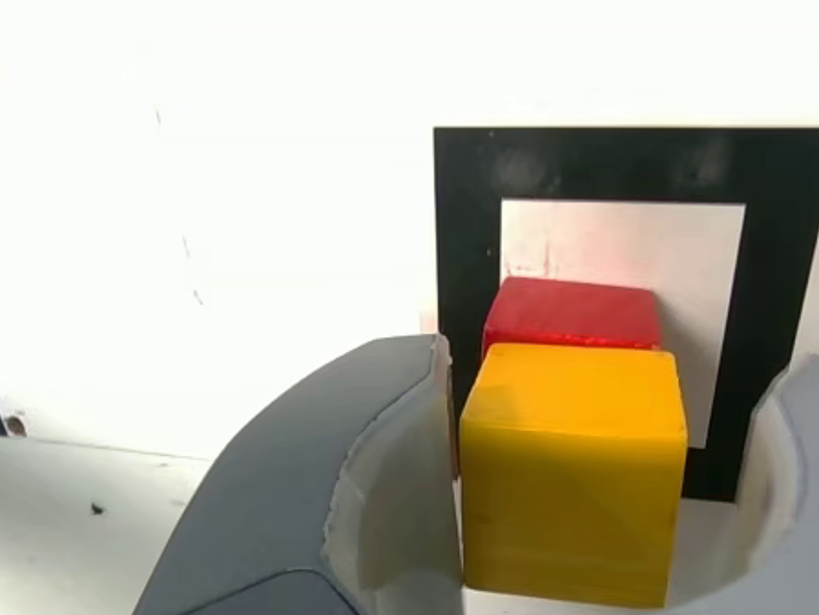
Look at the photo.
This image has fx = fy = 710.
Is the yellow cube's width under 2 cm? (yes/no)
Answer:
no
